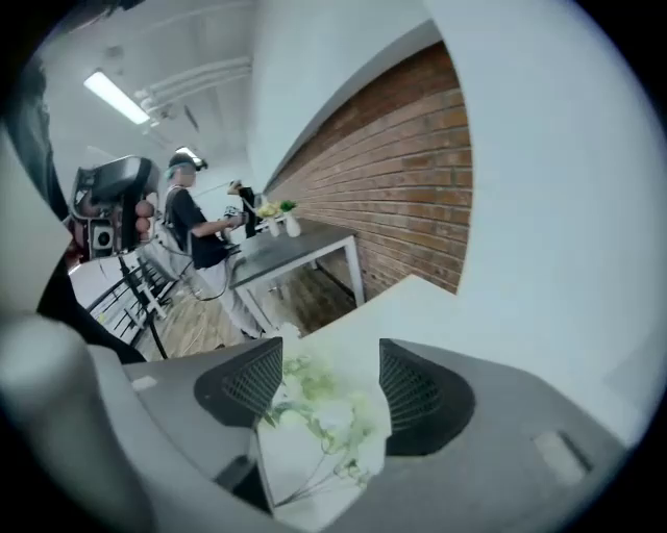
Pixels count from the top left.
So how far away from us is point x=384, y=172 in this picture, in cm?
61.3 centimeters
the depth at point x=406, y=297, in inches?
15.1 inches
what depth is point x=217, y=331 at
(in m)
1.710 meters
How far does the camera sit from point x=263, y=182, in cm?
269.1 centimeters
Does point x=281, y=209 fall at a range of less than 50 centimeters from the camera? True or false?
false
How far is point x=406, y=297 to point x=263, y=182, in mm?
3175 millimeters
